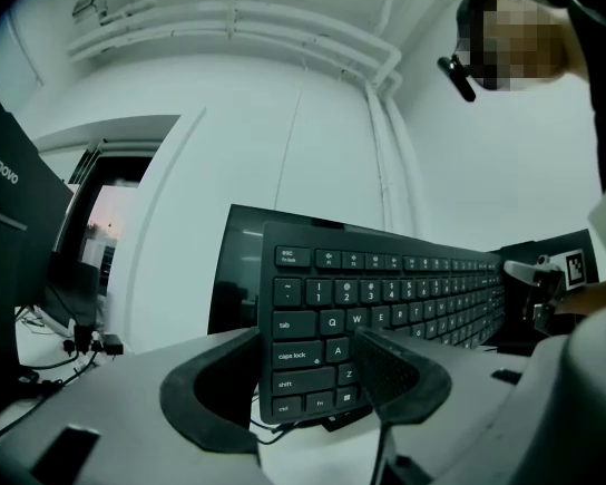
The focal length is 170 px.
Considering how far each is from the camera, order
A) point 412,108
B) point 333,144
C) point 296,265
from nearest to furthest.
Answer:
point 296,265 → point 333,144 → point 412,108

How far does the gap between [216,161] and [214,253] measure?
1.323ft

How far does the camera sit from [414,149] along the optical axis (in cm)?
114.1

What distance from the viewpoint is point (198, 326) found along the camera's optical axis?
1.498ft

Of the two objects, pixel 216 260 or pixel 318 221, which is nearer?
pixel 318 221

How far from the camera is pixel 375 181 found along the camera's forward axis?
32.87 inches

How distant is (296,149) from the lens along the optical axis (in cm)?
76.0

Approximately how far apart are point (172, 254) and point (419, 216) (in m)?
1.112

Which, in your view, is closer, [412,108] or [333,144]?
[333,144]

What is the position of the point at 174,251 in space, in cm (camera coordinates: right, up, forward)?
(-44.6, -2.7, 50.4)

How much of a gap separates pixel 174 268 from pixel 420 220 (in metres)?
1.103

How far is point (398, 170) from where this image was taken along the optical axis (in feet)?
2.958

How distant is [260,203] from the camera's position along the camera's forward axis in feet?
2.086

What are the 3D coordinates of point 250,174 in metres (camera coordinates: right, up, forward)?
(-0.220, 0.284, 0.660)

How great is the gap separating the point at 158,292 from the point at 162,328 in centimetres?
11.9

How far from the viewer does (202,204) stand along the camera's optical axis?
57.6 cm

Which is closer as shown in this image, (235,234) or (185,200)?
(235,234)

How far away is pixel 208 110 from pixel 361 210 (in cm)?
95.3

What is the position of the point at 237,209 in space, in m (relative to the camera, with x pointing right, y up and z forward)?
(-0.151, 0.078, 0.373)

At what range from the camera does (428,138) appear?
3.347 feet

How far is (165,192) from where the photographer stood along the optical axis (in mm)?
548

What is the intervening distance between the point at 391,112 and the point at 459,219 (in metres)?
1.023

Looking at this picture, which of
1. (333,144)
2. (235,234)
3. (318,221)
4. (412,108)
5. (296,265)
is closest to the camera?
(296,265)
